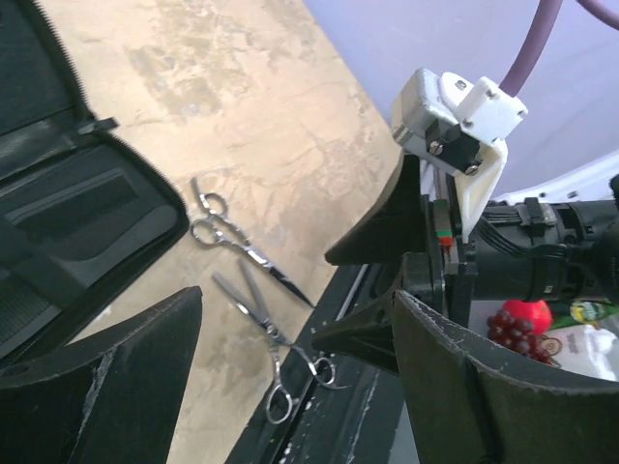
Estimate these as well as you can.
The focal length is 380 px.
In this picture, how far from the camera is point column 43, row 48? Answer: roughly 25.0 centimetres
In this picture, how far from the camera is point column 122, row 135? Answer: roughly 30.1 centimetres
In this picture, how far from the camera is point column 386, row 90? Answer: roughly 68.9 centimetres
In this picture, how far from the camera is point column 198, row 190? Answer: roughly 33.1 centimetres
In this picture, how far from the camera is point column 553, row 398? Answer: roughly 4.9 centimetres
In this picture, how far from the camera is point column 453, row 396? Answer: roughly 8.2 centimetres
